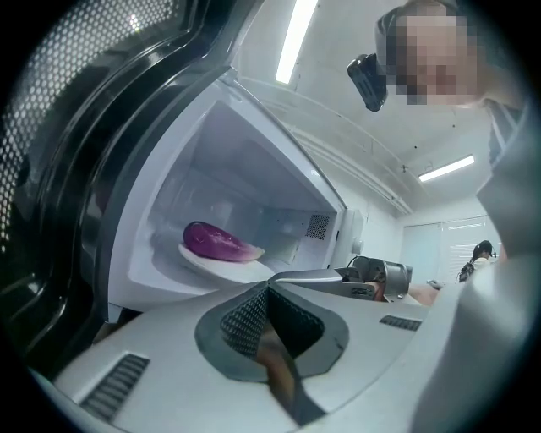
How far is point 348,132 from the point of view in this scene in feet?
6.91

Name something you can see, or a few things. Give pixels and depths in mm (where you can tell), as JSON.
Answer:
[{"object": "purple eggplant", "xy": [215, 240], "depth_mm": 165}, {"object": "white plate", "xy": [226, 267]}]

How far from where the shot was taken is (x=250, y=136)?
12.8 cm

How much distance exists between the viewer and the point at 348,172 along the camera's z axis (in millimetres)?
2451

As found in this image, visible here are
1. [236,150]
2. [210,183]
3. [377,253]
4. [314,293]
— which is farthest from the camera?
[377,253]

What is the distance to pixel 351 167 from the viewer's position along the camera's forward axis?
2.33m

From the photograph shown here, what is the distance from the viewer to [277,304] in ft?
0.27

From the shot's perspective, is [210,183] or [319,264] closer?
[319,264]

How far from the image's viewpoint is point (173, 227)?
28.2cm

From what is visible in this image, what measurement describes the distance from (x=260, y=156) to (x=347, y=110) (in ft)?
9.96

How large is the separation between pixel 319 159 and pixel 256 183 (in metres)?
2.85

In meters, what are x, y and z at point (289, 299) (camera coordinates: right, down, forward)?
(0.012, 0.053, 0.073)

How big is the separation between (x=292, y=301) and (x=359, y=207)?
3.39 metres

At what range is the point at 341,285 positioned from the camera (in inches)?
4.19

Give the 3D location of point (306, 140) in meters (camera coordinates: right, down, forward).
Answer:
(0.667, -1.445, 2.153)

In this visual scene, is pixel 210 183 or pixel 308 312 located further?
pixel 210 183

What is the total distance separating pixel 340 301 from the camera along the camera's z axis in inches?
2.51

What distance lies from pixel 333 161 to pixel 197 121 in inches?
112.17
